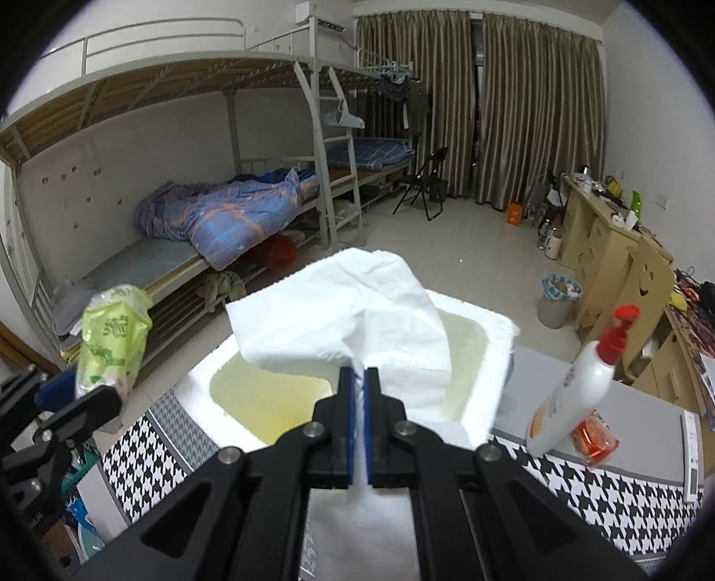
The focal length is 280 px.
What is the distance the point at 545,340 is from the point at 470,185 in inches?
108.21

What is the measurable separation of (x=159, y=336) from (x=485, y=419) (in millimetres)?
1684

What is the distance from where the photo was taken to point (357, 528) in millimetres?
79

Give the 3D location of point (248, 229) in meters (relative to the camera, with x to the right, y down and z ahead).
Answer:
(-0.526, -0.361, 1.208)

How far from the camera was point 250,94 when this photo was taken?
6.196 ft

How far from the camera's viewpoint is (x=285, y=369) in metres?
0.133

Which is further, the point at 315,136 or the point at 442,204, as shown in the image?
the point at 442,204

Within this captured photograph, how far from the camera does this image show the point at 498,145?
2632mm

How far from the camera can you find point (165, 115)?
1.319 m

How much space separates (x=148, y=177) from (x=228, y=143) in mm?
819

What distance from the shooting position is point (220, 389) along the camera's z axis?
152 millimetres

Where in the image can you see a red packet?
(597, 438)

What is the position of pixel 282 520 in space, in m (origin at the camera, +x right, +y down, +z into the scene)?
(-0.016, 0.047, 0.044)

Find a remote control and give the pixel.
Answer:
(691, 456)

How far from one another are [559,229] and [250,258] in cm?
273.3

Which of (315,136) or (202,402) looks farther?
(315,136)

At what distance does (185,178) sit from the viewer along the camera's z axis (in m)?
1.738

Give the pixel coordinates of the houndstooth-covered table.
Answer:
(603, 496)

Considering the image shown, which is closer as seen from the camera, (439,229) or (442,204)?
(439,229)

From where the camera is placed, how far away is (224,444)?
11.5cm

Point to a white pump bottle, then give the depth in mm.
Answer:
(577,389), 177 mm
